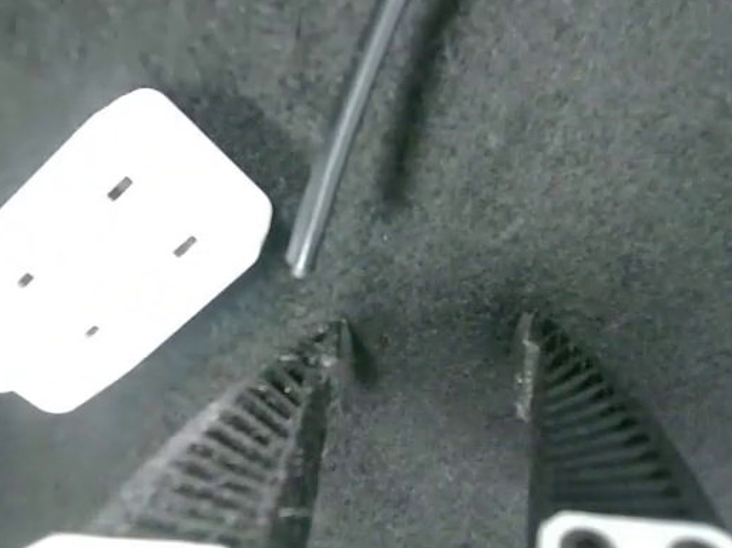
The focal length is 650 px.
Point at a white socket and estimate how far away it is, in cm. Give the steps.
Pixel: (108, 245)
Edges: (18, 189), (167, 338)
Span in the image = √((167 - 18)² + (338 - 189)²) = 211 px
Actual span ≈ 3.6 cm
Depth = focal length · actual span / span in the image = 650 · 3.6 / 211 = 11.1 cm
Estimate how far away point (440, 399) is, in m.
0.132
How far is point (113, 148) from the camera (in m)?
0.110
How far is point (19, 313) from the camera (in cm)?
11.8
